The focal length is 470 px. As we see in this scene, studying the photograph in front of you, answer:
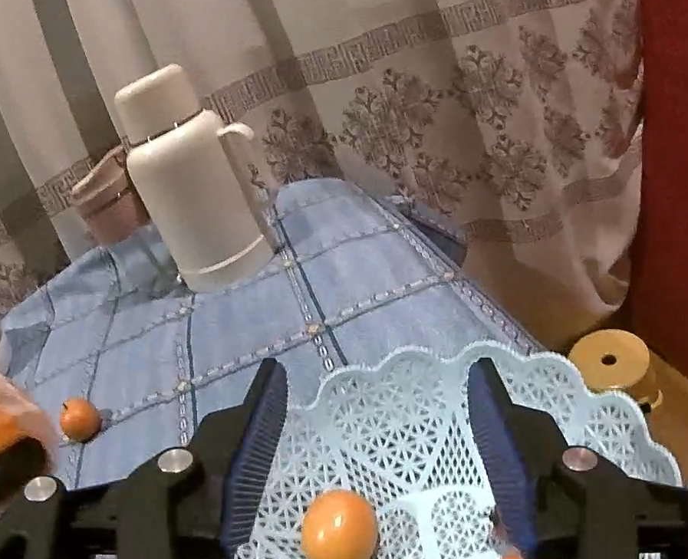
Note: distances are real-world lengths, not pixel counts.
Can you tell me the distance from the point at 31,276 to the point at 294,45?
1.954 ft

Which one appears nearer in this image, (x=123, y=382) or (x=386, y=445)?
(x=386, y=445)

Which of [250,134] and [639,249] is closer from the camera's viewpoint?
[250,134]

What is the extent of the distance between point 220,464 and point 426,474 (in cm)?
18.7

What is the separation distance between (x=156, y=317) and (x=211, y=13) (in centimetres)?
44.0

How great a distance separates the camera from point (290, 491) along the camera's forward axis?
238 mm

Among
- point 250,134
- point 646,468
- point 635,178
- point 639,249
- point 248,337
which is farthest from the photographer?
point 639,249

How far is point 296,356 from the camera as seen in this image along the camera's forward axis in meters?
0.375

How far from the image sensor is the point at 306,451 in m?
0.251

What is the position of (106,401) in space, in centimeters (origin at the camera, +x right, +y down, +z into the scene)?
(-23.3, 12.1, 41.0)

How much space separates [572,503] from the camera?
7.0 centimetres

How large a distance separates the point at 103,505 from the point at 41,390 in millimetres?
515

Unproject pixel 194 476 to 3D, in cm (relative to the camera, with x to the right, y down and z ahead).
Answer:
(-2.8, 3.7, 8.0)

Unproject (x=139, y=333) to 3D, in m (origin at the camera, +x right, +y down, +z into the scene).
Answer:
(-0.231, 0.063, 0.497)

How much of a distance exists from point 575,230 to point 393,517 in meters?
0.832

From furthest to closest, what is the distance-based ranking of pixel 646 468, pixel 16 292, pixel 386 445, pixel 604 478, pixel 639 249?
pixel 639 249 → pixel 16 292 → pixel 386 445 → pixel 646 468 → pixel 604 478

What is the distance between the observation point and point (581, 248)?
35.95 inches

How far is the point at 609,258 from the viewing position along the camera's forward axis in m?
0.938

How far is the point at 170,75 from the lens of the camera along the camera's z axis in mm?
438

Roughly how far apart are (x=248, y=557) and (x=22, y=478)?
0.116 metres

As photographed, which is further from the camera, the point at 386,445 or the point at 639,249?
the point at 639,249

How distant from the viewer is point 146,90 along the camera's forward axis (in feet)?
1.406

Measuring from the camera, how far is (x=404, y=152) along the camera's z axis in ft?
2.355
